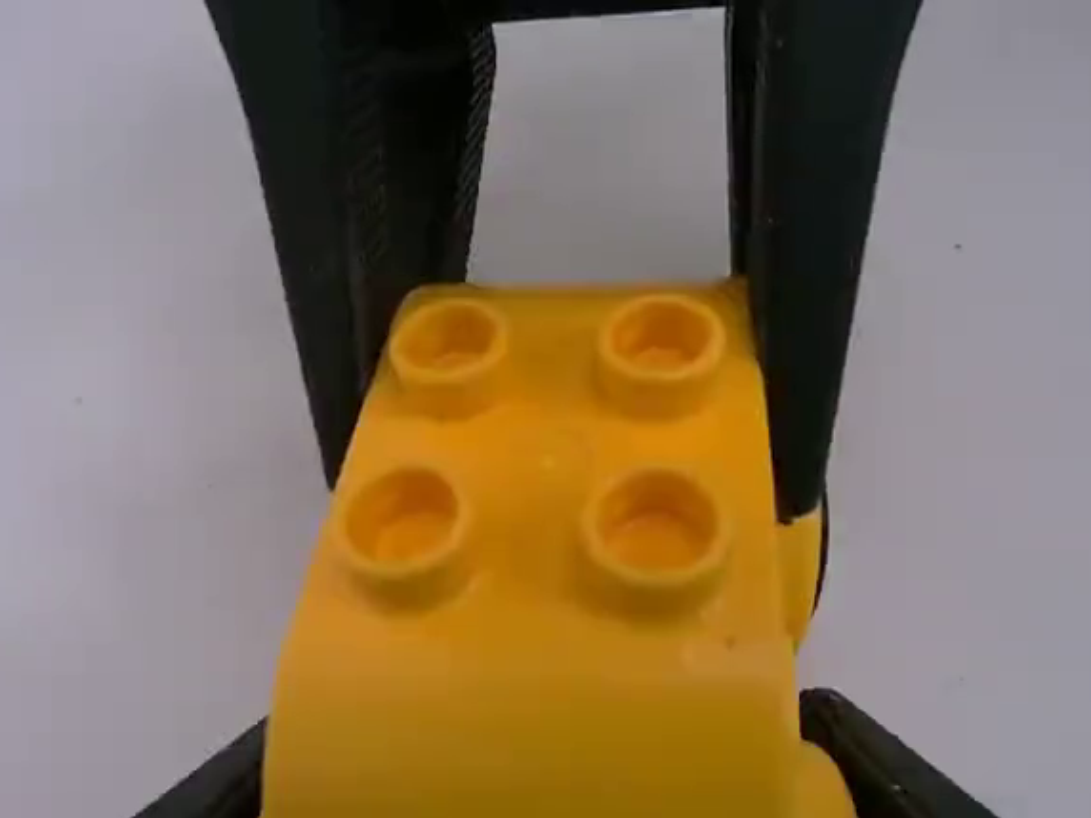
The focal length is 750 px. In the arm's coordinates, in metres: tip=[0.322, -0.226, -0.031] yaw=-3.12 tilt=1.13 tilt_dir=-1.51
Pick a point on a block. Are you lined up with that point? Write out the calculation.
Block: at (548, 441)
Spot straight below the gripper: (559, 735)
Error right in the image ≈ 0.003 m
Error up in the image ≈ 0.008 m
Image right, in the arm's axes = (cos(yaw), sin(yaw)) = (cos(-3.12), sin(-3.12)) = (-1.000, -0.022)
Image up, in the arm's axes = (-sin(yaw), cos(yaw)) = (0.022, -1.000)
Move = error right × image right + error up × image up = 0.003 × (-1.000, -0.022) + 0.008 × (0.022, -1.000) = (-0.003, -0.008) m
Goal = tip + move = (0.322, -0.226) + (-0.003, -0.008) = (0.319, -0.234) m
Distance to move = √((-0.003)² + (-0.008)²) = 0.009 m
Lined up (within 0.02 m)? 0.009 < 0.02, so yes
